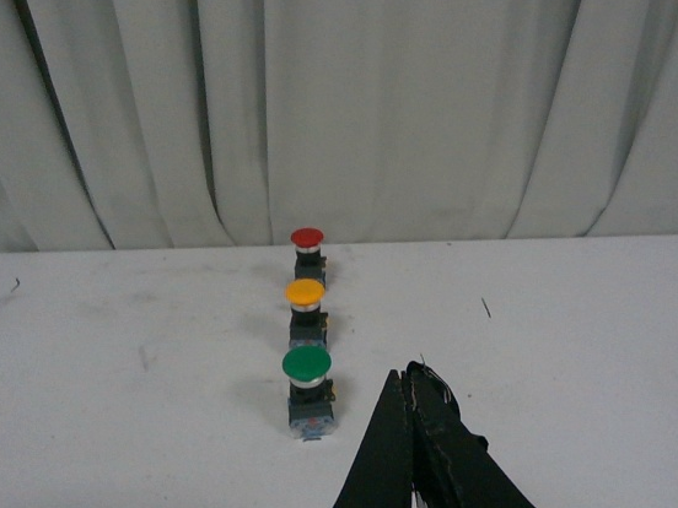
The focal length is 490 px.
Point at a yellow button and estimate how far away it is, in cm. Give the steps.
Pixel: (305, 291)
Opposite edges: (285, 292), (324, 292)
Span in the image = 324 − 285 = 39 px
Physical span ≈ 3.8 cm
Depth = focal length × physical span ÷ span in the image = 490 × 3.8 ÷ 39 = 47.7 cm
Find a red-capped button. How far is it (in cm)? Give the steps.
Pixel: (305, 238)
Opposite edges: (291, 238), (322, 238)
Span in the image = 322 − 291 = 31 px
Physical span ≈ 3.6 cm
Depth = focal length × physical span ÷ span in the image = 490 × 3.6 ÷ 31 = 56.9 cm
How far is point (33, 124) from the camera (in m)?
0.578
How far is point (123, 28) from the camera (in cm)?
51.2
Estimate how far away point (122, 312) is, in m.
0.573
